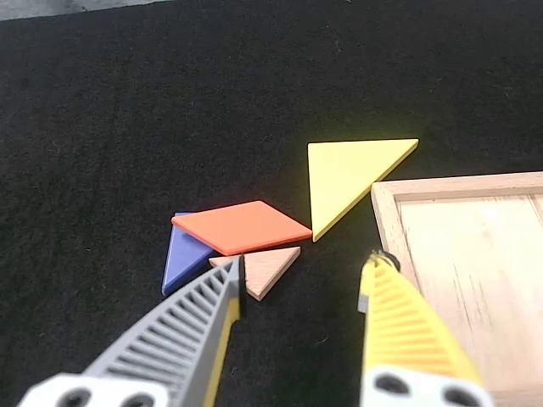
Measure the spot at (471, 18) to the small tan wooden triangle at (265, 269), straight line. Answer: ~0.273 m
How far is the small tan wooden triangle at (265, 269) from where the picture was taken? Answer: ~0.195 m
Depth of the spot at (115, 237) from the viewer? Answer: ~0.223 m
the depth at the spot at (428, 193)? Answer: ~0.213 m
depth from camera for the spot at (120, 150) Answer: ~0.265 m
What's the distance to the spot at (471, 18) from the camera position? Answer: ~0.312 m
